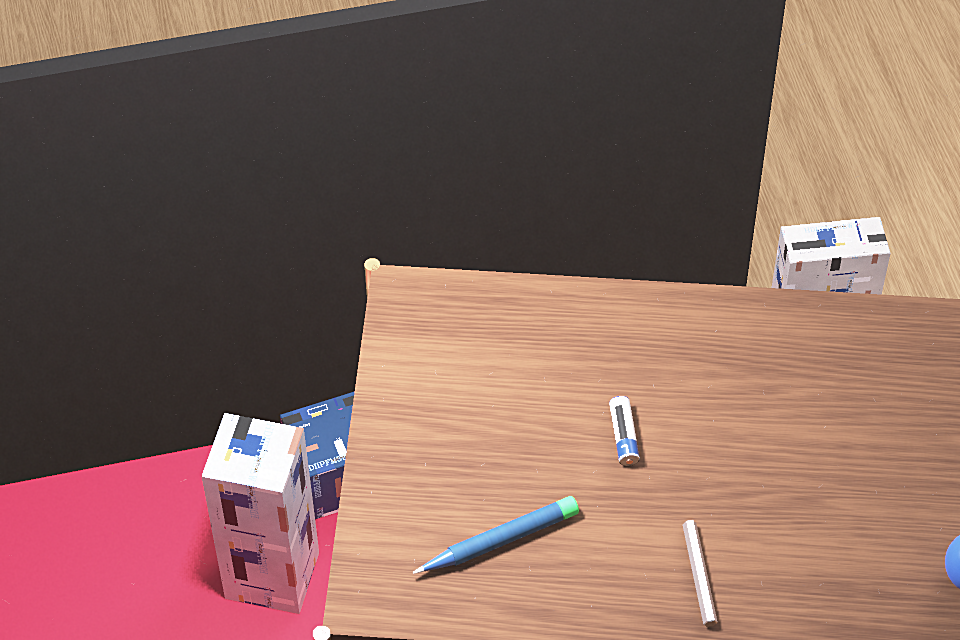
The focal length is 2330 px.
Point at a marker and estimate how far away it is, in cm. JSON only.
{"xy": [503, 534], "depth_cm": 156.4}
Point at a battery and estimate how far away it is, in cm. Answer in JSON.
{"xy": [624, 431], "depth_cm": 161.0}
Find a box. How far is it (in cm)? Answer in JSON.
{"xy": [261, 512], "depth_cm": 185.6}
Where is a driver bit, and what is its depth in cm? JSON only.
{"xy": [699, 573], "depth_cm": 155.0}
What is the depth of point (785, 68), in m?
3.492
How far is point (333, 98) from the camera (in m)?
2.272
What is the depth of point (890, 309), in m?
1.689
